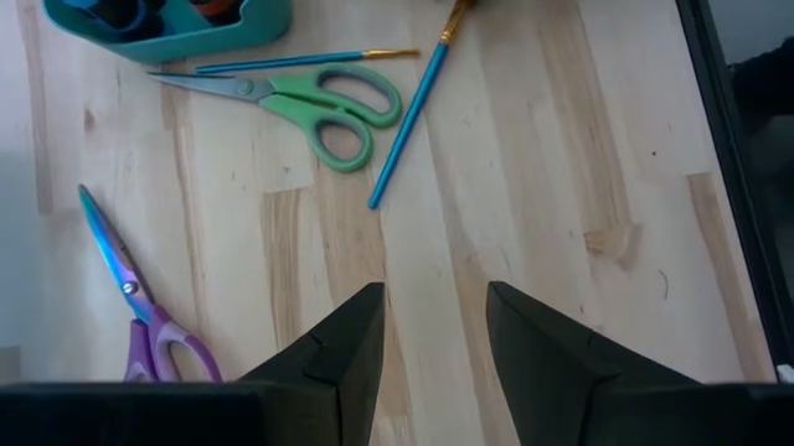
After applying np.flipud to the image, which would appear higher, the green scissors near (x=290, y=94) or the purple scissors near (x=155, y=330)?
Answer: the purple scissors
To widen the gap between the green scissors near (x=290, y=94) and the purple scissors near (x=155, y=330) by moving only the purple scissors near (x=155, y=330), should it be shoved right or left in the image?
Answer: left
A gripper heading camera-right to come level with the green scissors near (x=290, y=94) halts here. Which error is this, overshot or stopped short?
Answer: overshot
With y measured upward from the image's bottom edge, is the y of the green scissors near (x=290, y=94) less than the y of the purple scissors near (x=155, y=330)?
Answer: no
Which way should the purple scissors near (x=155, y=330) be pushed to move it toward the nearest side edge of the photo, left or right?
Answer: left
